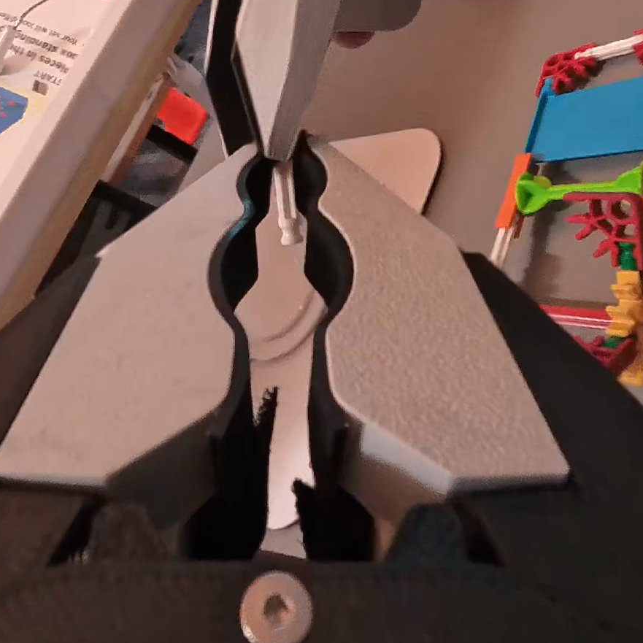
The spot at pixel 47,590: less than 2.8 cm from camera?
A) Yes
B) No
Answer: B
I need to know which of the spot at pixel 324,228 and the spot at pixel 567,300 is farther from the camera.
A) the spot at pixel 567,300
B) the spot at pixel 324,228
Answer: A
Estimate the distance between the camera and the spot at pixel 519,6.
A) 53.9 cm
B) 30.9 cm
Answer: B
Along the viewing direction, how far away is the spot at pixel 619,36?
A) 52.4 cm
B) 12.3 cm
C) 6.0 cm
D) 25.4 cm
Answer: D
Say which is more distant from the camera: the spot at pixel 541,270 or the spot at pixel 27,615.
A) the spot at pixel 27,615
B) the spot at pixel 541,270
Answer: B
